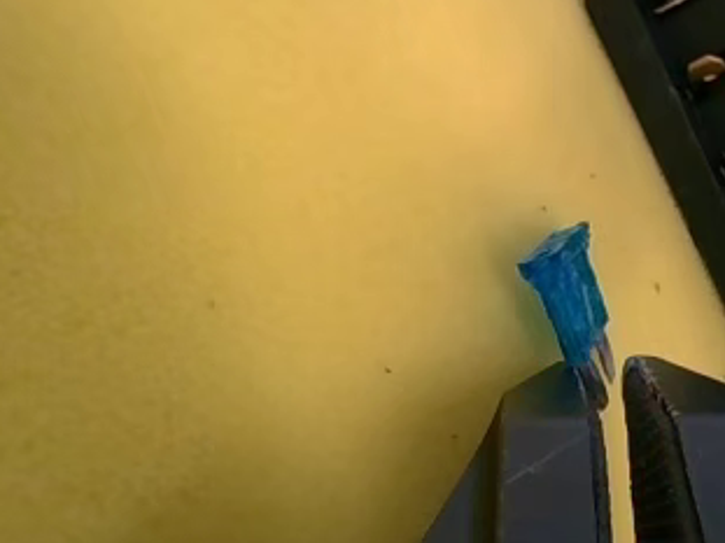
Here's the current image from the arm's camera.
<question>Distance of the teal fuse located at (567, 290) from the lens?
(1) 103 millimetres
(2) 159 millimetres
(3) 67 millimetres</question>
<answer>(1)</answer>
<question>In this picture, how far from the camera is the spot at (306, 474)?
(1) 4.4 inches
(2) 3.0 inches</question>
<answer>(2)</answer>
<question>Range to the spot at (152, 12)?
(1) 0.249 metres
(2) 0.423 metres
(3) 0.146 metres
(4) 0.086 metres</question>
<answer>(4)</answer>
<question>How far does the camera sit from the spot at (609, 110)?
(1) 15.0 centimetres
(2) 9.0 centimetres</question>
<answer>(1)</answer>
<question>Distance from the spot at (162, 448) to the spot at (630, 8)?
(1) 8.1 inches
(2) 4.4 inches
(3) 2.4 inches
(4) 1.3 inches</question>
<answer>(2)</answer>
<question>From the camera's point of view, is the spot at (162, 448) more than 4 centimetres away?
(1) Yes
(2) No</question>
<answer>(1)</answer>
